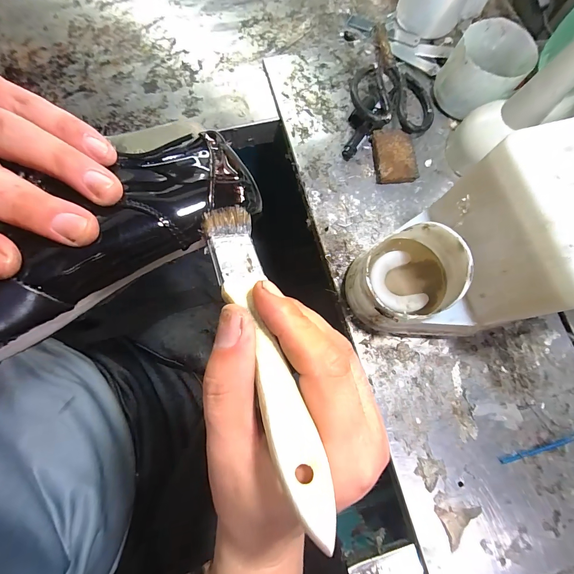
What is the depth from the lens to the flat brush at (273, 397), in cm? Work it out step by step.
Edge pixels: (218, 208), (330, 556)
Actual size across the line of sight ≈ 16.1 cm
Size in the image = √((330 − 218)² + (556 − 208)²) = 366 px
Focal length ≈ 300 px
Depth = focal length × actual size ÷ size in the image = 300 × 16.1 ÷ 366 = 13.2 cm
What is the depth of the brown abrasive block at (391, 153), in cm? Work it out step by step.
Edge pixels: (390, 128), (398, 183)
Actual size across the line of sight ≈ 6.9 cm
Size in the image = √((398 − 390)² + (183 − 128)²) = 56 px
Depth = focal length × actual size ÷ size in the image = 300 × 6.9 ÷ 56 = 37.0 cm
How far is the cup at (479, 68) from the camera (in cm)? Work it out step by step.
Edge pixels: (518, 24), (449, 116)
Actual size across the line of sight ≈ 14.3 cm
Size in the image = √((518 − 449)² + (116 − 24)²) = 115 px
Depth = focal length × actual size ÷ size in the image = 300 × 14.3 ÷ 115 = 37.3 cm
